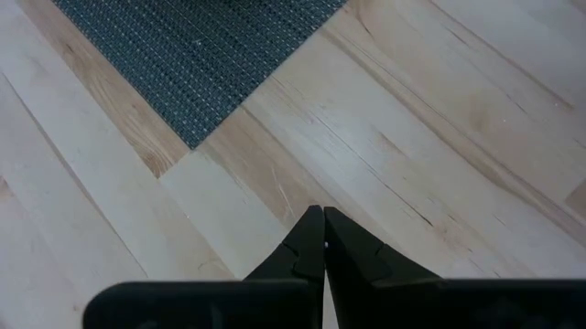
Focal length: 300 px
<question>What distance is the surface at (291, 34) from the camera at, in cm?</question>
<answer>~21.8 cm</answer>
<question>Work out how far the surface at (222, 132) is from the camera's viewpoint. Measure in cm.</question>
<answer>~20.8 cm</answer>
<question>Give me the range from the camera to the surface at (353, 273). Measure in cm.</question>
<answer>~6.7 cm</answer>
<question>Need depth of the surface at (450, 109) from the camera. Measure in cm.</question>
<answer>~19.4 cm</answer>
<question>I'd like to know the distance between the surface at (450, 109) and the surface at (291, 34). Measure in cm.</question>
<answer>~12.2 cm</answer>
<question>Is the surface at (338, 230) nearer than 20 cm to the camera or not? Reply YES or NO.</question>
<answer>YES</answer>
